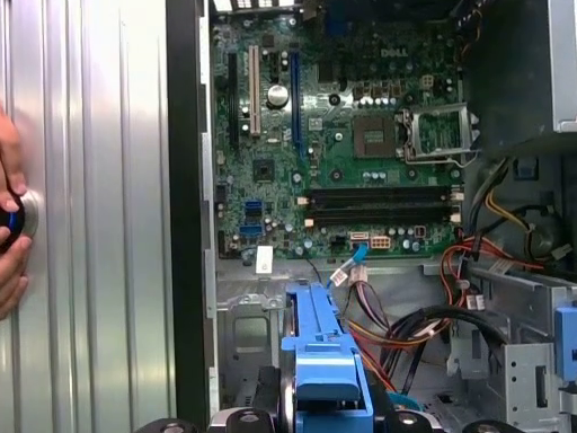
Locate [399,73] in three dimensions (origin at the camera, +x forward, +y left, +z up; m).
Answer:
(0.438, -0.110, 0.141)

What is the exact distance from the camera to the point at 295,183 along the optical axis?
1.437 feet

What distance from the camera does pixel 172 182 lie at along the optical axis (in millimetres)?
283

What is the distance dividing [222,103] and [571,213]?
36.1cm

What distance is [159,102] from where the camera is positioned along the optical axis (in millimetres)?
456

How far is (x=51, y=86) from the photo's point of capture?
0.46m

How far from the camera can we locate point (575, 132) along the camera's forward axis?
11.88 inches

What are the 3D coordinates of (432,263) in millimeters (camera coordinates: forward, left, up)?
(446, -144, -47)

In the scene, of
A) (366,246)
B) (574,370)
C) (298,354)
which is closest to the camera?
(298,354)

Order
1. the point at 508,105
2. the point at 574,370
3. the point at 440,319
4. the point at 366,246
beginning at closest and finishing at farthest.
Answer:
the point at 574,370 → the point at 508,105 → the point at 440,319 → the point at 366,246

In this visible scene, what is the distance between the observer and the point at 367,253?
0.44 m

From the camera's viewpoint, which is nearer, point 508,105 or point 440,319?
point 508,105

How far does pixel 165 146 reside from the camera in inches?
17.98

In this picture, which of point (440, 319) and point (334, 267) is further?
point (334, 267)

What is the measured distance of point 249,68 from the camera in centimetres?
42.6

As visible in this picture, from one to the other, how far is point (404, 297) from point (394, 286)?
1.4 centimetres

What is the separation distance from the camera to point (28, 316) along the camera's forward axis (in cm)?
45.9

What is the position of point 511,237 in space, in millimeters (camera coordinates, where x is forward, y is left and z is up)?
(448, -226, -21)

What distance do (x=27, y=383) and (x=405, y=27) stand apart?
0.53 meters

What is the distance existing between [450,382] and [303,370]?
392 millimetres

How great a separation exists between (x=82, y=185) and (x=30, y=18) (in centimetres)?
18.0

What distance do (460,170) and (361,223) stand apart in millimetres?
113

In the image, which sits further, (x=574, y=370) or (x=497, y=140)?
(x=497, y=140)
